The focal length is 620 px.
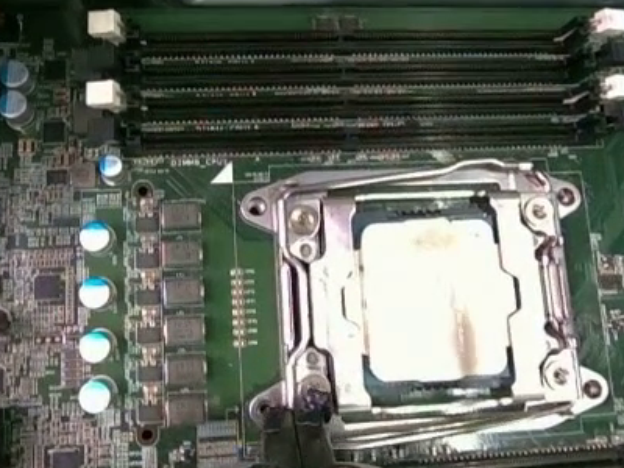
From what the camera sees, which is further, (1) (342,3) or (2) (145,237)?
(1) (342,3)

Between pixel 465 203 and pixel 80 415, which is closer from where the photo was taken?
pixel 80 415

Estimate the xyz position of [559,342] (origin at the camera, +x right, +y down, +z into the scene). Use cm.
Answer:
(7.0, 3.1, 18.5)

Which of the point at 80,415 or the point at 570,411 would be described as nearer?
the point at 80,415

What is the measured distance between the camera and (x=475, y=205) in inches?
7.30

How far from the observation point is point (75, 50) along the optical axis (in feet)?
0.574

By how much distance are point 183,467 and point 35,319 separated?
0.187ft

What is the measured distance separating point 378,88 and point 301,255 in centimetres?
5.7

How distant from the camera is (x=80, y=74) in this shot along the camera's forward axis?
16.9 centimetres

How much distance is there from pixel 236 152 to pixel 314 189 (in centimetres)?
2.5

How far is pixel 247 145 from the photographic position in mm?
179

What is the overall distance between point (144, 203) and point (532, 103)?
12.3cm

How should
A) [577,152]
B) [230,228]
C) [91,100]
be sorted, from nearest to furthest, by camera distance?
[91,100] → [230,228] → [577,152]

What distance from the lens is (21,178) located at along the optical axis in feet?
0.553

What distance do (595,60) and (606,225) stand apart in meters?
0.050

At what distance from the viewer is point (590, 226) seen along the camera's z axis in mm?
197

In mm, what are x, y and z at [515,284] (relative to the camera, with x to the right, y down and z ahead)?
(58, 14, 183)

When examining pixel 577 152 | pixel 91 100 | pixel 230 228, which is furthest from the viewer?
pixel 577 152

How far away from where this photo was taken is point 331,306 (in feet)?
0.570

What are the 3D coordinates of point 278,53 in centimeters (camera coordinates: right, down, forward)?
(-1.0, -5.5, 18.5)

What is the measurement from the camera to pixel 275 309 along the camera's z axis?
0.177 meters

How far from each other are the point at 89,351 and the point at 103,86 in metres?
0.070

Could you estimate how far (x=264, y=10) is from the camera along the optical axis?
0.614ft
